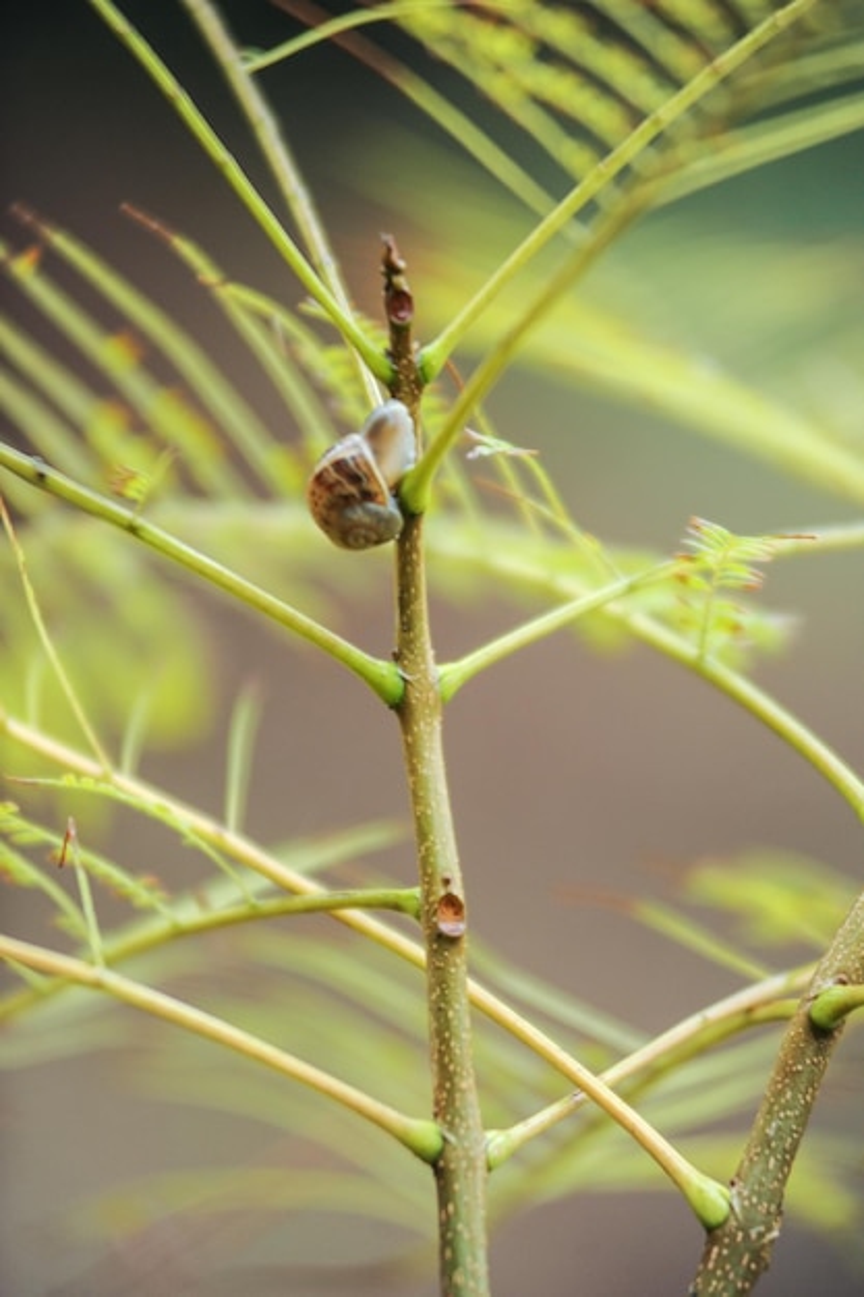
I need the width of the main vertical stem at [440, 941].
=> 0.2 inches
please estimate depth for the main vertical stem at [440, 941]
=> 10.0 inches
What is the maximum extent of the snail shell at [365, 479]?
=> 0.8 inches
